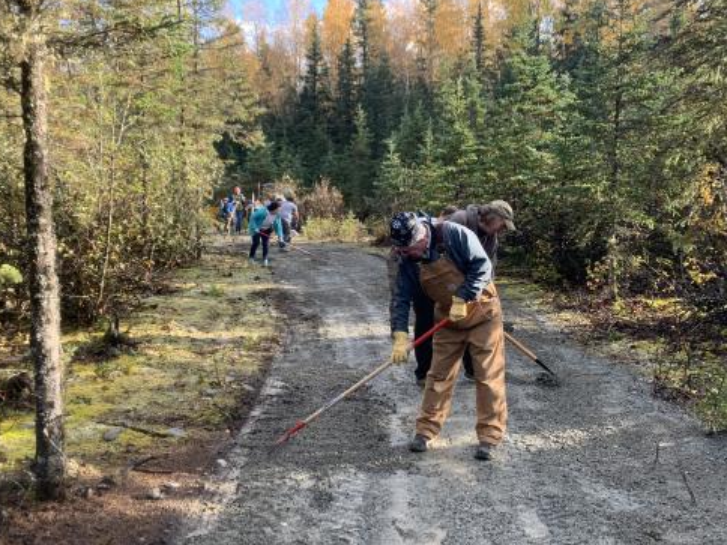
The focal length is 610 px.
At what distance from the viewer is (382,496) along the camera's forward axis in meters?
4.31

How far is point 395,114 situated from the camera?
162 ft

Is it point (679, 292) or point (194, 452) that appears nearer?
point (194, 452)

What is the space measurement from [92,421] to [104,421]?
10cm

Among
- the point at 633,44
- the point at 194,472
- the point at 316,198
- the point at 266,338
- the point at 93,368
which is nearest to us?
the point at 194,472

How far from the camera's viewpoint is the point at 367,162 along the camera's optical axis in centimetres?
4349

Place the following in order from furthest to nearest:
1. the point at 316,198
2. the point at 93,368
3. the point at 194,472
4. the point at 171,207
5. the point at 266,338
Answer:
the point at 316,198 → the point at 171,207 → the point at 266,338 → the point at 93,368 → the point at 194,472

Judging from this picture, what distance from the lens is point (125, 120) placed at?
10156mm

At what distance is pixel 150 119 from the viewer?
12.3m

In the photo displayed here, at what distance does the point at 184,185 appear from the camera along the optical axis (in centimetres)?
1438

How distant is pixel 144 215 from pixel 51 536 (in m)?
8.76

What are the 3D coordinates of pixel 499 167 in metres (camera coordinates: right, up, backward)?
(3.36, 2.60, -15.13)

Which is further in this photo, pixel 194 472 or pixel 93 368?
pixel 93 368

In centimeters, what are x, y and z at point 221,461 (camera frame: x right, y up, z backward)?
(-114, -152, -490)

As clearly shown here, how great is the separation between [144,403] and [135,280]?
199 inches

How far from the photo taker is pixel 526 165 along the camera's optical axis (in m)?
14.5

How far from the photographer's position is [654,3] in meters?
30.4

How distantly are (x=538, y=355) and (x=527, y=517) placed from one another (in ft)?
13.6

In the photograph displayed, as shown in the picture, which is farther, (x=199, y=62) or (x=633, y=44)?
(x=199, y=62)

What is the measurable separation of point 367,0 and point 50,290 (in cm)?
5772

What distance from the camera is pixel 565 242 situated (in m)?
12.6

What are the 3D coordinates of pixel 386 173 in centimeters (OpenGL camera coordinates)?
(103, 439, -2716)

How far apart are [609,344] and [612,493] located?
4420mm
